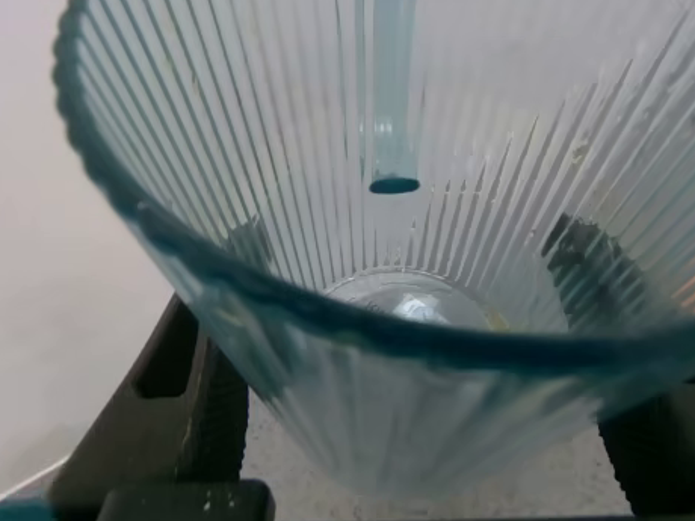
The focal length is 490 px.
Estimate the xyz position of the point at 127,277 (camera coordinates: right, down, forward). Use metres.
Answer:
(-0.162, 0.012, 0.368)

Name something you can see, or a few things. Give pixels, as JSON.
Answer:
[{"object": "cup", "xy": [425, 363]}]

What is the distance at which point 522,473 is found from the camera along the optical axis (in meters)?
0.302

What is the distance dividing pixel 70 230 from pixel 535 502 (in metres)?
0.346

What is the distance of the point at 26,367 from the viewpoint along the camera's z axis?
0.391m

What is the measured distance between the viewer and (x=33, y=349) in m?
0.383

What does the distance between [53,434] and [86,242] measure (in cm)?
21.2

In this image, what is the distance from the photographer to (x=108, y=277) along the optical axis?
36.3 cm

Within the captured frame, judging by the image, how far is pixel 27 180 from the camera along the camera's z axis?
308 millimetres

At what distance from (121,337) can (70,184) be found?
0.139 m

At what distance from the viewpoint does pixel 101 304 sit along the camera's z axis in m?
0.376

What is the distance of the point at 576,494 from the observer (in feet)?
0.932

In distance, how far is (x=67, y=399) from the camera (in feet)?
1.390

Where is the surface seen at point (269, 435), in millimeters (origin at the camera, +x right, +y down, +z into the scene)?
(-62, 141, 396)

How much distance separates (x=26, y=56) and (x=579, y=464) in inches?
15.59

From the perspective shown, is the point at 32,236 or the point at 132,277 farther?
the point at 132,277
